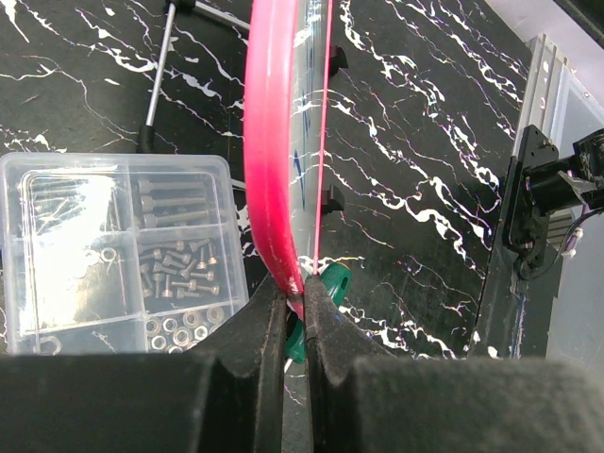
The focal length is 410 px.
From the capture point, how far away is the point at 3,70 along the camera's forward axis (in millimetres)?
266

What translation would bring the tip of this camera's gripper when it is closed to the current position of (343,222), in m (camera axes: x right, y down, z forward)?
(0.042, -0.023, 0.228)

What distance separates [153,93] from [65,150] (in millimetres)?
78

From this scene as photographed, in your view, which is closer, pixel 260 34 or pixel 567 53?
pixel 260 34

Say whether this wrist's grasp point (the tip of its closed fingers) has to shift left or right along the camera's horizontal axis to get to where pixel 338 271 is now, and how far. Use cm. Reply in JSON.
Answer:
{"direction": "right", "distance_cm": 3.3}

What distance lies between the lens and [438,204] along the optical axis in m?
0.446

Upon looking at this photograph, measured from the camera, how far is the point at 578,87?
2.241ft

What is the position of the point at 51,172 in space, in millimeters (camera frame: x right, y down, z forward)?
(-140, -30, 226)

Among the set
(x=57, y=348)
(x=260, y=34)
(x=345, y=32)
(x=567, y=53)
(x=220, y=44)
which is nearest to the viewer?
(x=260, y=34)

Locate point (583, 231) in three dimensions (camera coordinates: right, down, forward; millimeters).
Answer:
(410, 7, 589)

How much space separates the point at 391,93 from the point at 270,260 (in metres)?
0.390

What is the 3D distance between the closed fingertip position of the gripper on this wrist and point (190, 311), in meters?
0.124

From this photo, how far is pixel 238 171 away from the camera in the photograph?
33.6 cm

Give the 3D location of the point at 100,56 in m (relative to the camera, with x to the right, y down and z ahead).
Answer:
(-0.149, -0.126, 0.299)

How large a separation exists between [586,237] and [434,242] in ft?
1.041

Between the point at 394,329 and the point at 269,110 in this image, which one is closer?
the point at 269,110

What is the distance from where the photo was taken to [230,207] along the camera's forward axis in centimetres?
27.3

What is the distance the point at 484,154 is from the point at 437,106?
0.294 feet

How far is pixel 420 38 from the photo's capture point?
495mm

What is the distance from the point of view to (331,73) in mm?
406

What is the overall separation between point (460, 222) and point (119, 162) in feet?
1.179

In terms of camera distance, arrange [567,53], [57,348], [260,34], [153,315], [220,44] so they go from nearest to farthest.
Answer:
[260,34] → [57,348] → [153,315] → [220,44] → [567,53]

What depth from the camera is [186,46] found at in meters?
0.336

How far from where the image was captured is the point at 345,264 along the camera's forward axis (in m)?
0.367

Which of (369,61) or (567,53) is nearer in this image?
(369,61)

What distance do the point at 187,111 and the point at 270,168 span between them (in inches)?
10.44

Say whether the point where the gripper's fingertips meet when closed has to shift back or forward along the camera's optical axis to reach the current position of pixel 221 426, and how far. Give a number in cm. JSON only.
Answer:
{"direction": "back", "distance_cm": 10.9}
